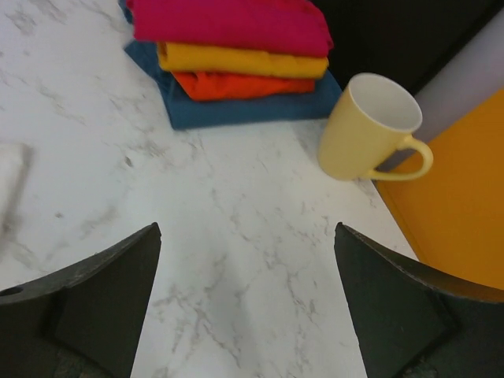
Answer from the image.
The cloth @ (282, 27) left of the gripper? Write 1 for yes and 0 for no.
0
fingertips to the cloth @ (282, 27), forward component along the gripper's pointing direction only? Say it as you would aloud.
Twenty-eight centimetres
